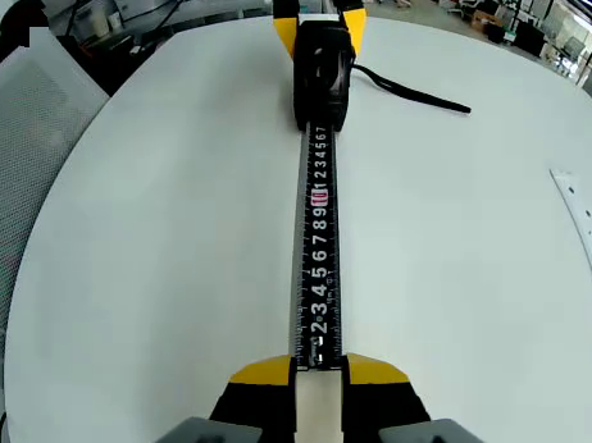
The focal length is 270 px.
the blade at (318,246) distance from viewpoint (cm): 15
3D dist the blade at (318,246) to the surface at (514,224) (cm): 16
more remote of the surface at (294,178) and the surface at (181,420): surface at (294,178)
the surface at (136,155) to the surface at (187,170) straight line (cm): 7
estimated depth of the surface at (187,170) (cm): 21
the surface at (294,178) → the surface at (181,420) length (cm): 18
